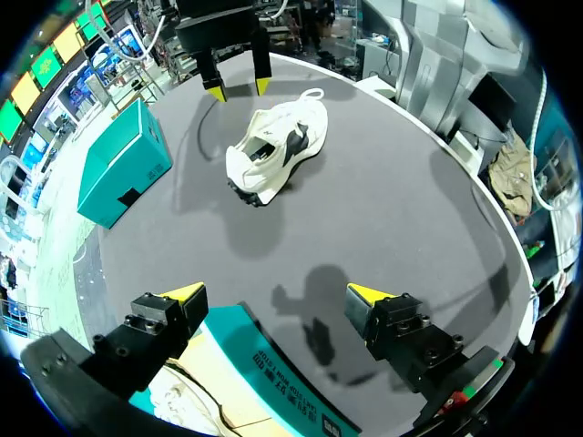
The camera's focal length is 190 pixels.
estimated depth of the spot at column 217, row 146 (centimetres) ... 45.0
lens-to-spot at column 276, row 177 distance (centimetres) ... 35.7
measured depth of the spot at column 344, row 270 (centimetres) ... 30.1
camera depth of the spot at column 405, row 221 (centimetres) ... 31.5
